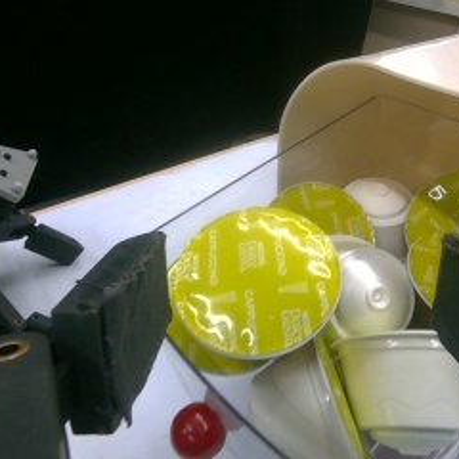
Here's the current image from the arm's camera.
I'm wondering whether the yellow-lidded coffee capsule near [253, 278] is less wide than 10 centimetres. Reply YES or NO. YES
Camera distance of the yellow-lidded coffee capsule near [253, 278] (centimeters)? 13 centimetres
